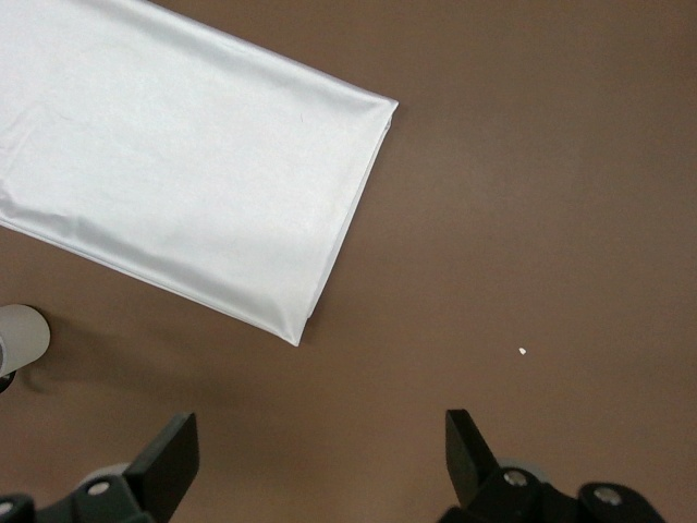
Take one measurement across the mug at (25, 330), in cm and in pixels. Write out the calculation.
Actual size ≈ 8.3 cm
Edge pixels: (25, 305), (25, 365)
Apparent size = 365 − 305 = 60 px
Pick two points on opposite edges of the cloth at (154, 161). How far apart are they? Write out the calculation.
Actual size ≈ 34.8 cm
Edge pixels: (112, 268), (208, 29)
Apparent size = √((208 − 112)² + (268 − 29)²) = 258 px
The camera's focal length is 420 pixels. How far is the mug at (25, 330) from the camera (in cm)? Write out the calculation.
Distance from the camera = focal length × actual size / apparent size = 420 × 8.3 / 60 = 58.1 cm
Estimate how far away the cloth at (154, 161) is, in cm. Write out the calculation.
Distance from the camera = focal length × actual size / apparent size = 420 × 34.8 / 258 = 56.7 cm
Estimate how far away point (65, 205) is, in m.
0.576
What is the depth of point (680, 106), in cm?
54.5
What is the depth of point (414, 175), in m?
0.567
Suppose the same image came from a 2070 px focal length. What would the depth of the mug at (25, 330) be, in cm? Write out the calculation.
Distance from the camera = focal length × actual size / apparent size = 2070 × 8.3 / 60 = 286.4 cm
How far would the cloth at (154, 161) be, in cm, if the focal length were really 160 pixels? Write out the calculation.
Distance from the camera = focal length × actual size / apparent size = 160 × 34.8 / 258 = 21.6 cm
